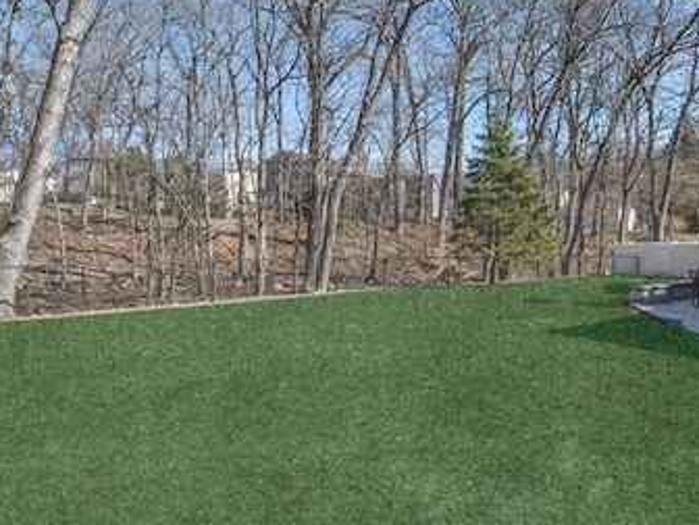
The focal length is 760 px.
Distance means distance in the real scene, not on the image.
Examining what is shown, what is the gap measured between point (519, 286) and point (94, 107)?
526 inches

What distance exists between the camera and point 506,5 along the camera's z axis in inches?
870

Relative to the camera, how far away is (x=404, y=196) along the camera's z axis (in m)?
32.4

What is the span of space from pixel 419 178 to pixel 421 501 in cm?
2882

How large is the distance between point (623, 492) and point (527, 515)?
62 centimetres

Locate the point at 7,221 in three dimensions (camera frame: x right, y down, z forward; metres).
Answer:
(-5.07, -0.61, 11.16)

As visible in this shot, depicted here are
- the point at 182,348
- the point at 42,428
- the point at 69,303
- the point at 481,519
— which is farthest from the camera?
the point at 69,303

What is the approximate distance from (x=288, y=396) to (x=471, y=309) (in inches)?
173

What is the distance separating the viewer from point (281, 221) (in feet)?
95.9

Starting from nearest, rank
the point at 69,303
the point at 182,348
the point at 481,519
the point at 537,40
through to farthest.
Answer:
the point at 481,519, the point at 182,348, the point at 69,303, the point at 537,40

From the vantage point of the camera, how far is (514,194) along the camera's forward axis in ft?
61.1

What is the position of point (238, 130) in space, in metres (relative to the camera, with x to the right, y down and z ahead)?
(-3.23, -3.85, 21.75)

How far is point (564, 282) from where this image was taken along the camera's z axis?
1353 centimetres

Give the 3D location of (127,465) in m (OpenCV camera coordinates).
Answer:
(-1.34, 1.22, 4.64)

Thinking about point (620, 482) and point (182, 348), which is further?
point (182, 348)

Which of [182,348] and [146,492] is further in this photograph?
[182,348]

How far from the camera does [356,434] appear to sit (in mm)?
5119

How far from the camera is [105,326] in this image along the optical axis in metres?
8.42

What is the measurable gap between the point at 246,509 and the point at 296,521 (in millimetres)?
307

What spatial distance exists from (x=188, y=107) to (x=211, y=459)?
1758cm

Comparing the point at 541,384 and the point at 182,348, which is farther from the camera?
the point at 182,348

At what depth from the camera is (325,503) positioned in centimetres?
408

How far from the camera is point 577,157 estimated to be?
24103 mm
